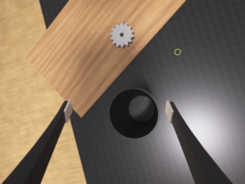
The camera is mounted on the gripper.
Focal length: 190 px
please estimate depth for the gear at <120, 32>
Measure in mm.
That's 395 millimeters.
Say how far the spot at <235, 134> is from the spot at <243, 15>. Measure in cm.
Around 22.7 centimeters.
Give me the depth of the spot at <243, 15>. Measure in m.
Maybe 0.354 meters.
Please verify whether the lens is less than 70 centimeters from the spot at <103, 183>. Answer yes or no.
yes
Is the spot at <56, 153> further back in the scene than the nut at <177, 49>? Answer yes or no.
yes
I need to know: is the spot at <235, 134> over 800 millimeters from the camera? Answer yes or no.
no
